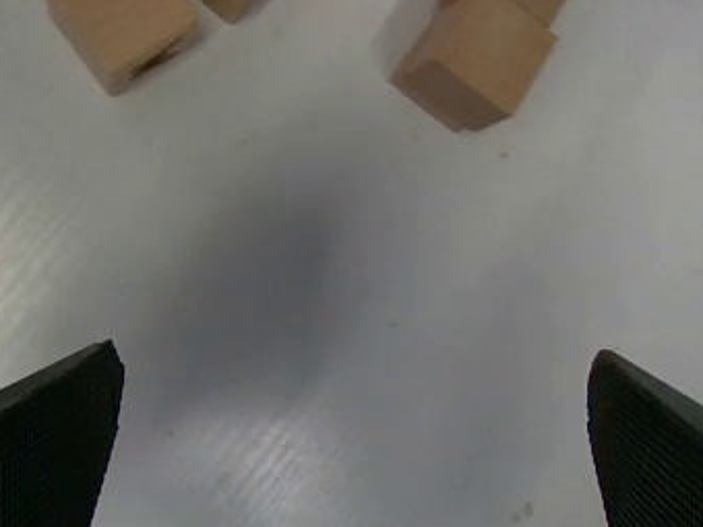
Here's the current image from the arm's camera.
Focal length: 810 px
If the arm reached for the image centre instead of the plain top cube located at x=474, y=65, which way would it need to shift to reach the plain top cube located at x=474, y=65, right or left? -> Right
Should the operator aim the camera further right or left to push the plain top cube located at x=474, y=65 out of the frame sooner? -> Left
